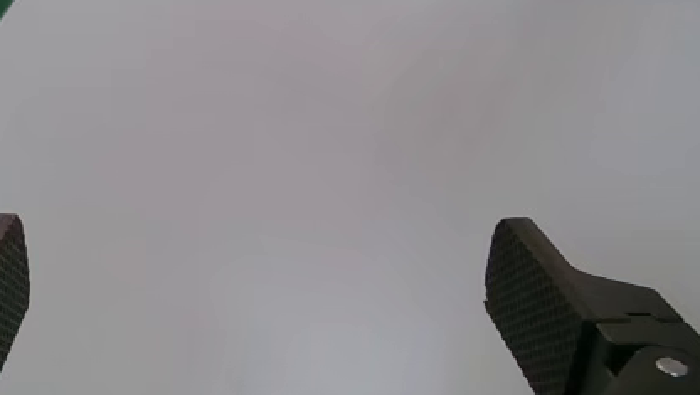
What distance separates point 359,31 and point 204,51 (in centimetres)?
10.1

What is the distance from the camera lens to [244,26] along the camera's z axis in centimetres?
46.5

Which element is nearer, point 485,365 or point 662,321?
point 662,321

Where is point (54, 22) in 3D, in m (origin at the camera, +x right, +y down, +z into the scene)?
(-0.187, -0.112, 0.439)

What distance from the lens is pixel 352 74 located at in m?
0.47

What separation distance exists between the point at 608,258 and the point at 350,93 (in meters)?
0.18

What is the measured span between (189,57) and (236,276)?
143mm

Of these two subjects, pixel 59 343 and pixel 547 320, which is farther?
pixel 59 343

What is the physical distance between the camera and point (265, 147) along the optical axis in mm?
441

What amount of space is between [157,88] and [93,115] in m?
0.04

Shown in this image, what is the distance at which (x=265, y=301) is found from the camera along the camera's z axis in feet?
1.35

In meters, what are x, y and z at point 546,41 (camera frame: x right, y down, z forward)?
(0.123, -0.101, 0.504)

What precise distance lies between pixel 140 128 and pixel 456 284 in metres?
0.21

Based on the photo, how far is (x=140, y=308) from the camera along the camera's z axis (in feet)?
1.30

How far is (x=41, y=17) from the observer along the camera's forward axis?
0.44 metres

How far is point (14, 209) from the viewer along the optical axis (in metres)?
0.40

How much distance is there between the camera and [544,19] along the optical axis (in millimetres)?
509

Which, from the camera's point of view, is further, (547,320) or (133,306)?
(133,306)

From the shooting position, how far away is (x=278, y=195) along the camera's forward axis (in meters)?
0.43

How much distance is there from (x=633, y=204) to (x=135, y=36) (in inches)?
12.65

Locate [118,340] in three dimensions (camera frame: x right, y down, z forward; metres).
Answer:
(-0.127, 0.079, 0.387)
